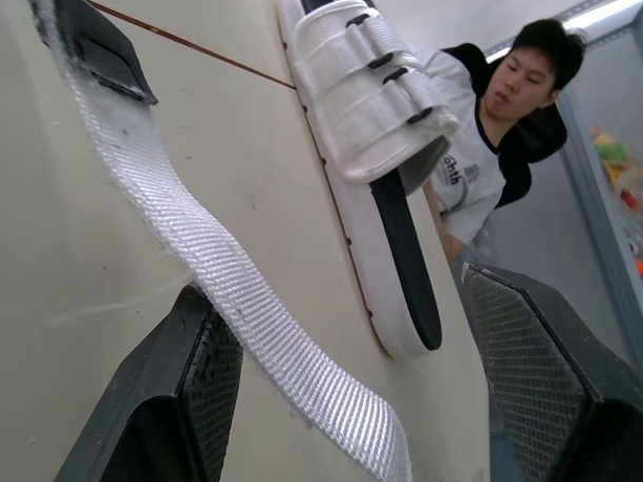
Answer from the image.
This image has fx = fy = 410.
Input: what depth is the surface at x=194, y=148 at
No need to be exact. Don't use digits.
Output: Fourteen centimetres.
Input: Kindly provide the distance between the surface at x=15, y=419 and the surface at x=7, y=28. No need to be exact. Don't use digits.
Output: Eight centimetres.
Input: What's the straight distance from the surface at x=379, y=316 over to the surface at x=82, y=347? No need to be exact. Don't use digits.
Output: Eighteen centimetres.
Input: Taking depth into account, what's the distance between the surface at x=194, y=148 and the surface at x=67, y=368? No need to be exact. Don't use digits.
Output: Eight centimetres.
Input: What's the camera's distance to the surface at x=67, y=368? No need to be exact. Don't use digits.
Output: Eight centimetres.
Input: Who's closer to the camera, the surface at x=7, y=28 or the surface at x=15, y=419?
Output: The surface at x=15, y=419.
